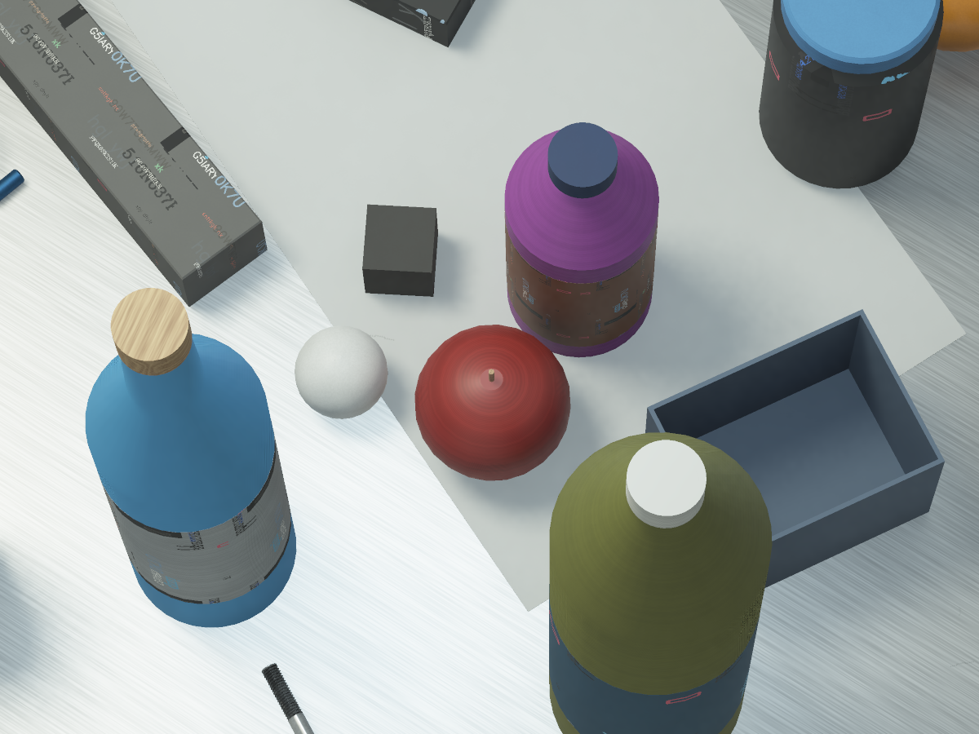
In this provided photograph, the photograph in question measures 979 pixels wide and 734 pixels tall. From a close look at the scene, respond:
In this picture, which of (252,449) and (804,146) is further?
(804,146)

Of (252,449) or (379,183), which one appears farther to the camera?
(379,183)

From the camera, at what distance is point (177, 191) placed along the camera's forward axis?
178.0 centimetres

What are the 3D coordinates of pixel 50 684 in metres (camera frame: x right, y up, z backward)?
(-0.199, -0.144, -1.742)

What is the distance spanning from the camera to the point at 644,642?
1.504 m

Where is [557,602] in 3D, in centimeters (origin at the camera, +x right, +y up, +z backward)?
(2.7, -9.5, -154.7)

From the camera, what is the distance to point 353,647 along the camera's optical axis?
1.746m

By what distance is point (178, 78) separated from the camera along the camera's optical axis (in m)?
1.840

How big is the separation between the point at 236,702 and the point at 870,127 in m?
0.387

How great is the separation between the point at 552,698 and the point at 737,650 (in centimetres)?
16.6

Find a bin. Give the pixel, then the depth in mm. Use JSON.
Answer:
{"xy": [817, 440], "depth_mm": 1772}

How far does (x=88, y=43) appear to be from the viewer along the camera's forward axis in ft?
5.923

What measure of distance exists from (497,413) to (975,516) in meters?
0.229

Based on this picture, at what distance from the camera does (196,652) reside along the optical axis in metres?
1.746

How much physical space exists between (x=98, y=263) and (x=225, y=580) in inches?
7.95

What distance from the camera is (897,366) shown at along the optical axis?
1.786 meters

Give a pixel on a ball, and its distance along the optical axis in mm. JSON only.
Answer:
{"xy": [341, 372], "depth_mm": 1745}

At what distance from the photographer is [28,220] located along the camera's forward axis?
181.7 centimetres
